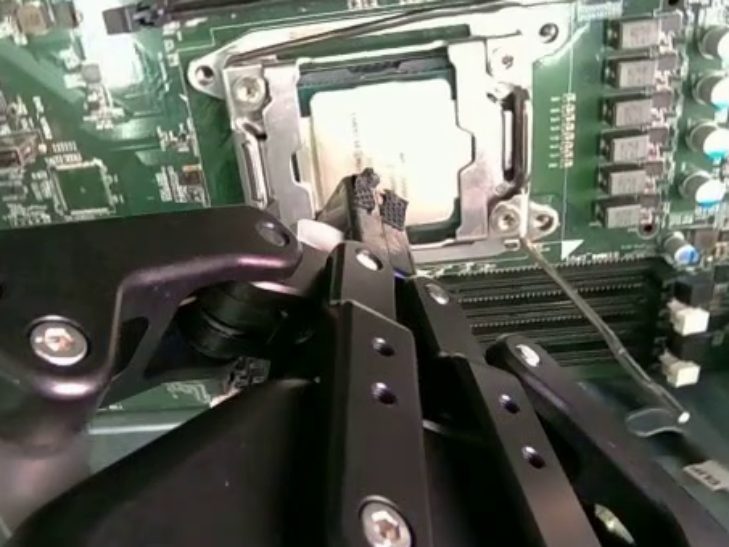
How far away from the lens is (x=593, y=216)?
19.9cm

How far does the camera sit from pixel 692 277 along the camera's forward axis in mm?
195

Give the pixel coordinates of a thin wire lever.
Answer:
(589,312)

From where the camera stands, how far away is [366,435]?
7.6 cm

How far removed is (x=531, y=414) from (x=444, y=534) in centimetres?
3.0

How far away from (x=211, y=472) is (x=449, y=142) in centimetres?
13.0

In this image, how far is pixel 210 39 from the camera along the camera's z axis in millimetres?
169

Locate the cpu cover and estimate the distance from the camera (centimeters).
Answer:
[509, 160], 18.5 centimeters

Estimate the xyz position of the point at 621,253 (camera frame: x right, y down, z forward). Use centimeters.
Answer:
(8.0, -0.6, 20.6)

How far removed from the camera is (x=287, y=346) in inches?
4.51

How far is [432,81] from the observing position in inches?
6.69

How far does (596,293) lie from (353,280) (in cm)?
12.2

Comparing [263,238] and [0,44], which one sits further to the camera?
[0,44]

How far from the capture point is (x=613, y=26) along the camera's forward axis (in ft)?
0.557

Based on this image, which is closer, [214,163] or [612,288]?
[214,163]

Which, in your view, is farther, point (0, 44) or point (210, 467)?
point (0, 44)

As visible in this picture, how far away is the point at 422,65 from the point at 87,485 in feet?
0.464

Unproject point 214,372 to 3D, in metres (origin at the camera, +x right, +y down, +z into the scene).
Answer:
(-0.026, 0.017, 0.109)

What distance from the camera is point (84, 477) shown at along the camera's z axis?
69 millimetres
